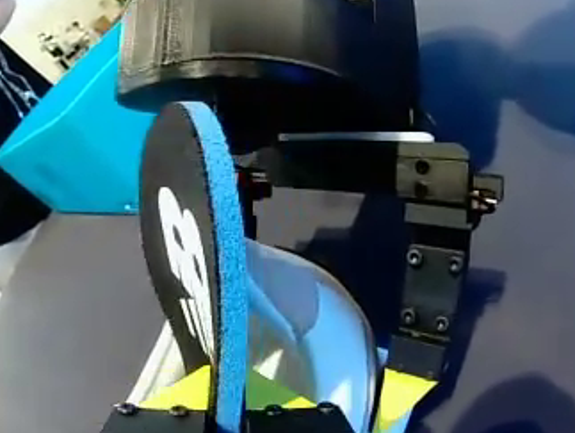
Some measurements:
Input: Camera-wise, the surface at (x=467, y=143) or the white shoe seen at (x=324, y=325), which is closer?
Output: the white shoe seen at (x=324, y=325)
Input: Please report the distance between the lens and the surface at (x=137, y=230). (in centimeters) No need to be exact. Spell it out.
Output: thirty-six centimetres
Input: How far is the white shoe seen at (x=324, y=325) to the surface at (x=137, y=230)? (in centimeters) No need to be exact. Spell it out.
Output: twenty-nine centimetres
Input: what is distance of the surface at (x=534, y=284) to the camera
(in centimeters) No need to be exact. Spell it out.
Output: sixteen centimetres
Input: The surface at (x=531, y=385) is further than the surface at (x=228, y=259) by how much? (in centimeters) No need to be exact. Spell it out.
Output: five centimetres
Input: Depth of the surface at (x=415, y=106) from the viewer? (in centimeters) No need to be exact. Spell it out.
Output: twelve centimetres
Input: Let me check the distance from the surface at (x=531, y=385) to the surface at (x=228, y=259). (in centimeters) No need to be exact. Spell it out.
Output: fifteen centimetres
